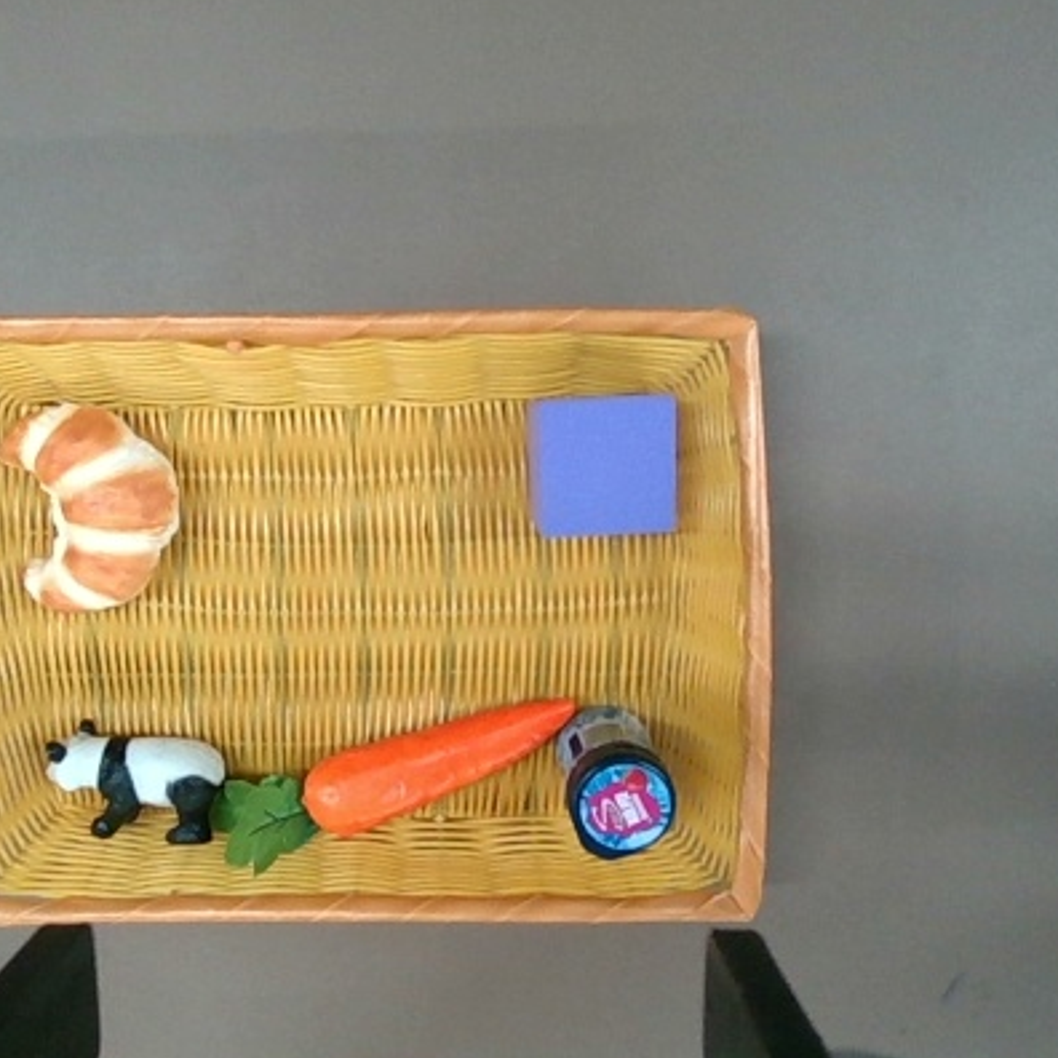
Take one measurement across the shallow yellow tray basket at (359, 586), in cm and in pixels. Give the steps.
Real size ≈ 27.6 cm
Edge pixels: (317, 318), (326, 916)
Size in the image = √((326 - 317)² + (916 - 318)²) = 598 px
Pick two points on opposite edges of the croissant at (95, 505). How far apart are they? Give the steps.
Real size ≈ 9.4 cm
Edge pixels: (75, 407), (115, 604)
Size in the image = √((115 - 75)² + (604 - 407)²) = 201 px
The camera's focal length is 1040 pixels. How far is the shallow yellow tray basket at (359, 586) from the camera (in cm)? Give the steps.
Distance from the camera = focal length × real size / size in the image = 1040 × 27.6 / 598 = 48.0 cm
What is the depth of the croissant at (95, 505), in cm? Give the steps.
Distance from the camera = focal length × real size / size in the image = 1040 × 9.4 / 201 = 48.6 cm
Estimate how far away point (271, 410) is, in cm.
51.5
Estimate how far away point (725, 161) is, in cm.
50.5
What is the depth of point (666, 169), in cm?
50.6
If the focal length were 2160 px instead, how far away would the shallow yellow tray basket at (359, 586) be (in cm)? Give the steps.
Distance from the camera = focal length × real size / size in the image = 2160 × 27.6 / 598 = 99.7 cm
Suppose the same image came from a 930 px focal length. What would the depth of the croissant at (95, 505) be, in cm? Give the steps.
Distance from the camera = focal length × real size / size in the image = 930 × 9.4 / 201 = 43.5 cm
